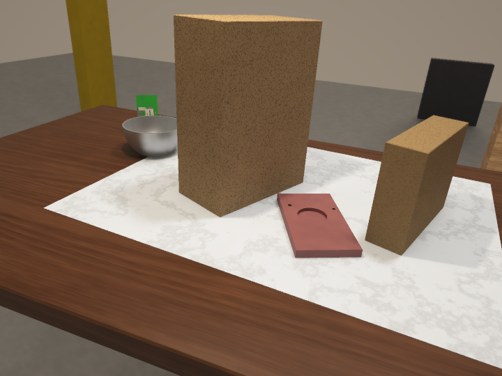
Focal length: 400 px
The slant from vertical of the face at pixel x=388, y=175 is 0°.
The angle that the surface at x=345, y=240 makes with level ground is 0°.
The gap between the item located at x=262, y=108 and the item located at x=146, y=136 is 11.2cm.
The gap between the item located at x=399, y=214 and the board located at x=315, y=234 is 1.7cm.
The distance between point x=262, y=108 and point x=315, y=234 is 17.5cm.
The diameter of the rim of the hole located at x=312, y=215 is 4.0cm.
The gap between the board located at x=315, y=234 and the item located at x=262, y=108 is 1.3cm.
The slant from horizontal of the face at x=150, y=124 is 77°.
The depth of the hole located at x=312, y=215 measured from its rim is 0.5cm.
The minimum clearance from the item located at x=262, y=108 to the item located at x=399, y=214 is 15.0cm.
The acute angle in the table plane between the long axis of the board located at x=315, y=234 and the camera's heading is 7°.
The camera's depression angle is 26°.
